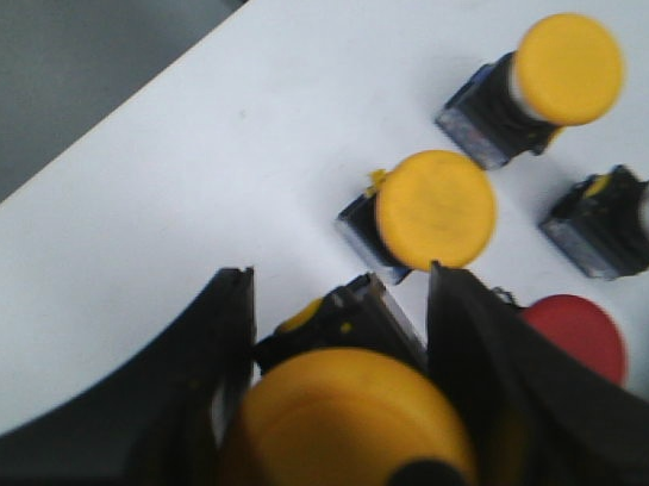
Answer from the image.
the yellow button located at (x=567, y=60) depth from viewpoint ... 7.5 in
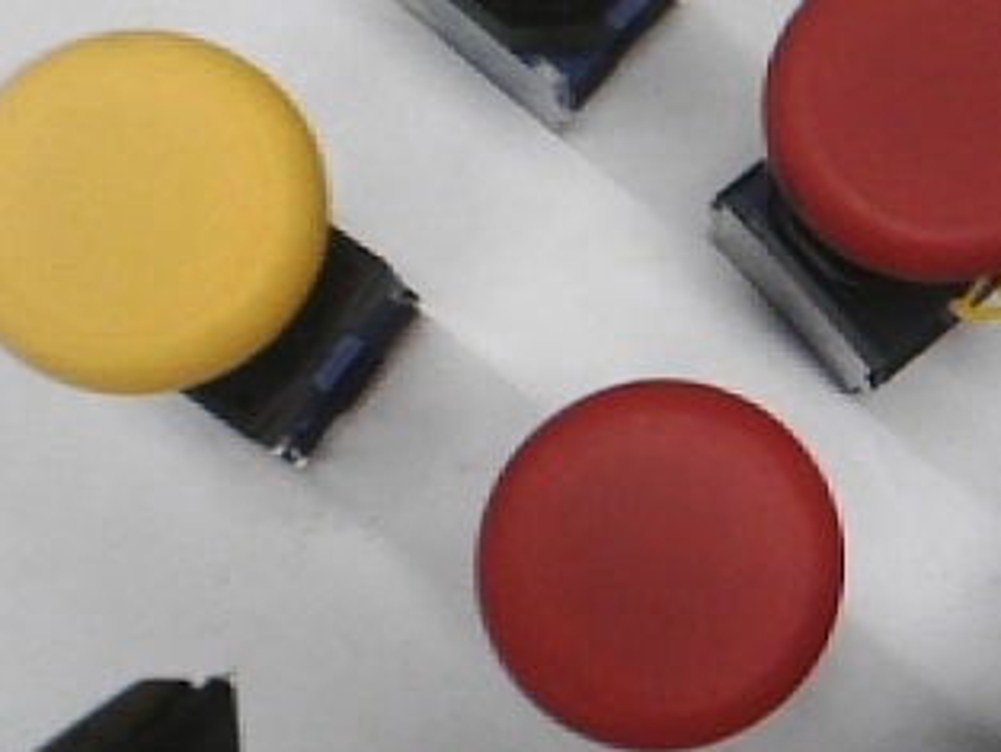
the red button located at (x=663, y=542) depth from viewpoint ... 6.3 in
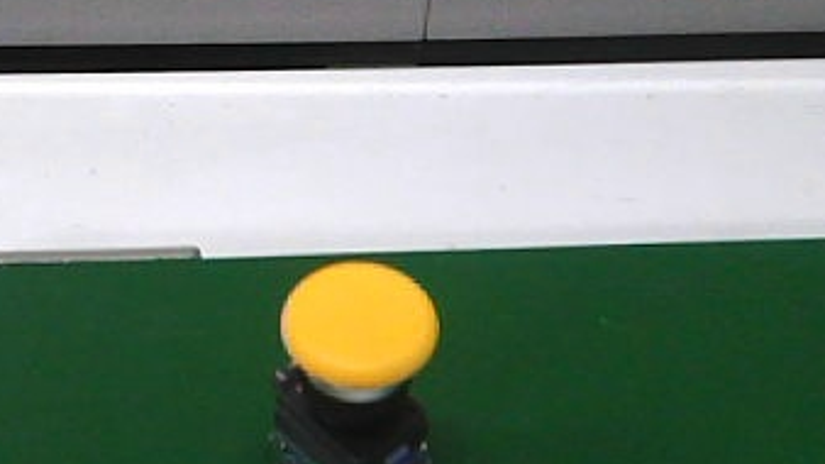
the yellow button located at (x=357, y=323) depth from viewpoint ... 11.3 in
